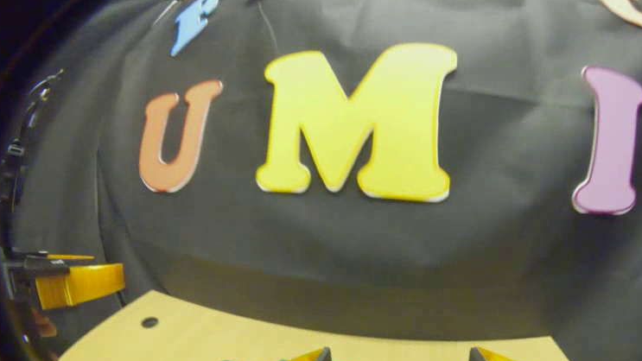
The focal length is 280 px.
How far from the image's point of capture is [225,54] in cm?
56.5

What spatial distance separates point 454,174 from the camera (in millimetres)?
381

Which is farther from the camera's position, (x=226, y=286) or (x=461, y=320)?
(x=226, y=286)

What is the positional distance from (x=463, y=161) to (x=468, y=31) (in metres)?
0.298

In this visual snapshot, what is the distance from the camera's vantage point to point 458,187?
0.377 meters

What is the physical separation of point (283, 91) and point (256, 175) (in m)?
0.183

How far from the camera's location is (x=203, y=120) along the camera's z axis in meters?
0.565

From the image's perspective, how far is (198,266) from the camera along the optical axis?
0.564 metres

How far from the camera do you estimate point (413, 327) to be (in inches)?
17.18

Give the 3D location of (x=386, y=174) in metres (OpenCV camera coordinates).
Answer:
(0.100, -0.011, 0.418)

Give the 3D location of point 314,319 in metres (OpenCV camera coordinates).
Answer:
(-0.028, 0.314, 0.498)

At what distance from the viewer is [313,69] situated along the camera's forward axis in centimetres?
48.4

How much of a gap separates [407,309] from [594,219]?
1.284 feet

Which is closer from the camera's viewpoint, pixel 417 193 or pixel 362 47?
pixel 417 193

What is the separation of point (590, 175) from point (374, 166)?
1.193ft

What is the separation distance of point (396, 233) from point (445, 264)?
100 mm

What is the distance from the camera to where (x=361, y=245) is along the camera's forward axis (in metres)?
0.431

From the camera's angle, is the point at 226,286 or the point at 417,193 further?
the point at 226,286

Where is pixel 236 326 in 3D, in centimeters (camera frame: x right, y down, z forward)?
(-21.8, 35.0, 52.8)

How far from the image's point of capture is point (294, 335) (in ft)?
1.636

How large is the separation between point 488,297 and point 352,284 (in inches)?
9.75
